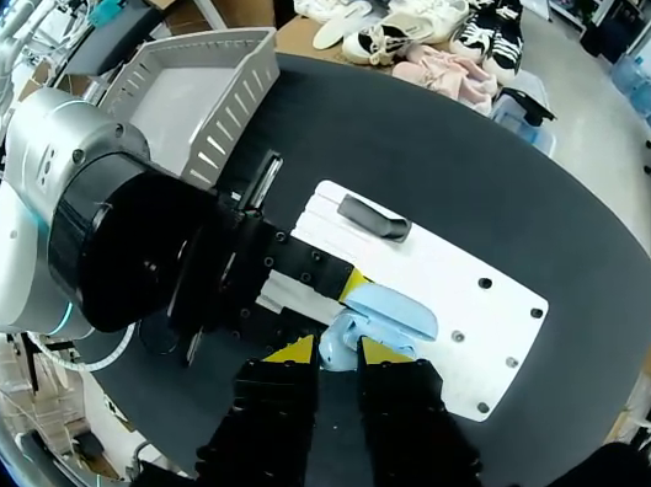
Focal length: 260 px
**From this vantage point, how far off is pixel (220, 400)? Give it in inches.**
10.6 inches

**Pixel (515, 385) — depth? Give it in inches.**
8.3 inches

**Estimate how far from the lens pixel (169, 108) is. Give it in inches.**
13.7 inches

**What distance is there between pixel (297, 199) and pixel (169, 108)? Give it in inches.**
12.3 inches

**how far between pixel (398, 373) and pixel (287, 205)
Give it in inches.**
9.0 inches

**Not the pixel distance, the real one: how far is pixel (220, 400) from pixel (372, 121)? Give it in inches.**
15.5 inches

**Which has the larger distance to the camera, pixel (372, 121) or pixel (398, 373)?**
Pixel (372, 121)

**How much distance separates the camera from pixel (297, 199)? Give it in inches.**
11.1 inches

